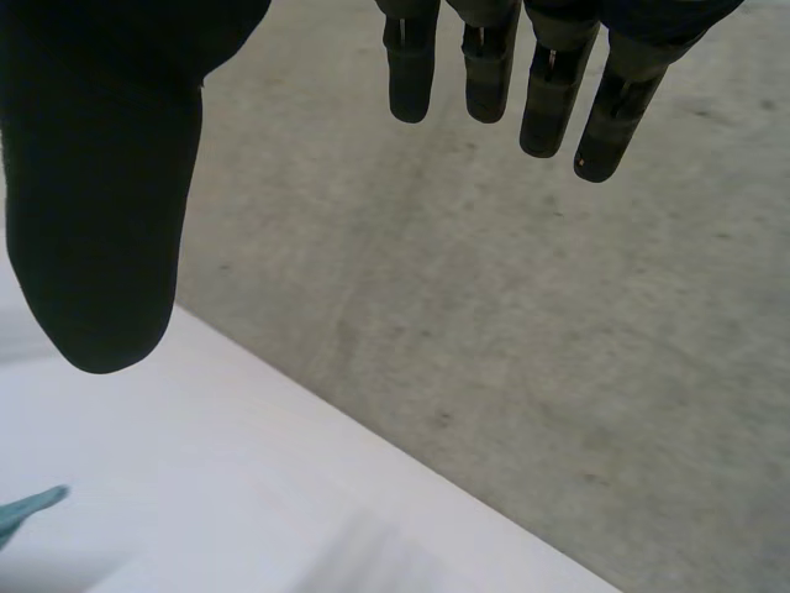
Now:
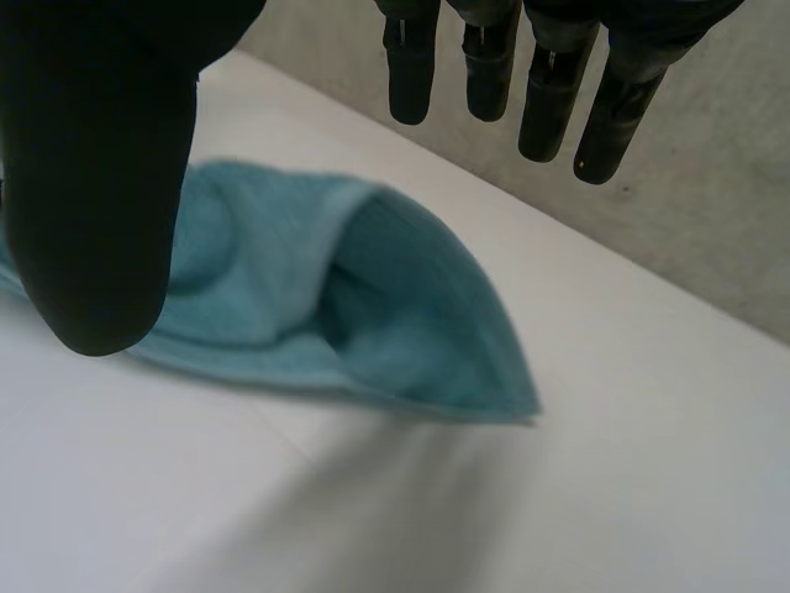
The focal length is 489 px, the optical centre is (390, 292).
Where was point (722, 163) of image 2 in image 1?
[518, 401]
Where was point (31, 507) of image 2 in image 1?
out of view
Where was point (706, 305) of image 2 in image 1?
[518, 529]
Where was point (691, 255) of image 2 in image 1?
[502, 479]
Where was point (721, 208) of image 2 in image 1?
[521, 439]
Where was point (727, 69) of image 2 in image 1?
[514, 327]
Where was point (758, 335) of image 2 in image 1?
[561, 559]
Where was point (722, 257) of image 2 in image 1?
[527, 483]
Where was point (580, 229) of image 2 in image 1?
[407, 450]
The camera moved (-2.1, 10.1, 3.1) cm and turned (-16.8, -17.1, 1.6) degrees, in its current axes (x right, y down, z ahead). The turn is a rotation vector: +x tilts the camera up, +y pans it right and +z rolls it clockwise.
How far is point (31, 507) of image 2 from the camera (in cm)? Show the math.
In image 1: out of view, so can't triangulate
Depth ≈ 20.0 cm
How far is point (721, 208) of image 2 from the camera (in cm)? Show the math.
In image 1: (521, 439)
Lens distortion: small
Corrected for the turn = (521, 439) rotated by (16.8, 17.1, -1.6) degrees = (689, 294)
Parallax in y = 294 − 208 = 86 px
Pixels from centre = 294 − 292 = 2 px
Depth = (focal length × move down − pixels from centre × move ahead) / parallax = (489 × 10.1 − 2 × 3.1) / 86 = (4938.9 − 6.2) / 86 = 4932.7 / 86 = 57.4 cm
